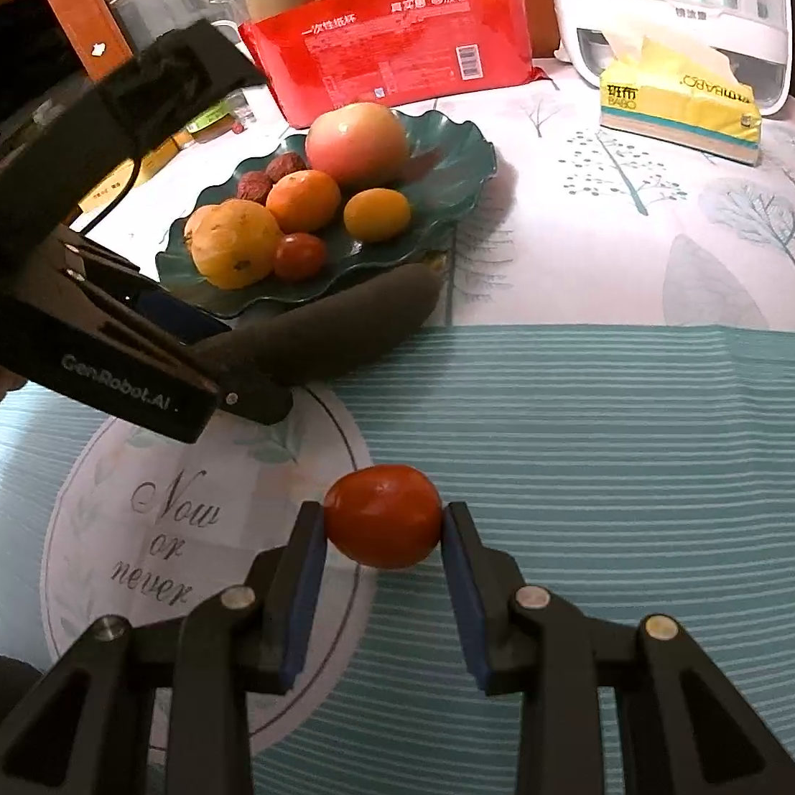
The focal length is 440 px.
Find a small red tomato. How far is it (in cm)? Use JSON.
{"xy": [381, 515], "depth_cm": 11.0}
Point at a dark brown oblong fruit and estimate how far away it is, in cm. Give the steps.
Location: (352, 322)
Endpoints: (317, 301), (343, 374)
Apparent size = √((343 - 317)² + (374 - 301)²) = 77 px
True size ≈ 3.3 cm
Depth = focal length · true size / apparent size = 440 · 3.3 / 77 = 18.9 cm
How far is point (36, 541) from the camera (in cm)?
19.4
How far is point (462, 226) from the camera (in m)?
0.236
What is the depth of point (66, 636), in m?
0.154
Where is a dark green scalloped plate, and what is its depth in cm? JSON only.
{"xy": [453, 142], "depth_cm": 27.0}
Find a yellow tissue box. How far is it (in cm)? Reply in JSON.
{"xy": [684, 107], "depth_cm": 21.2}
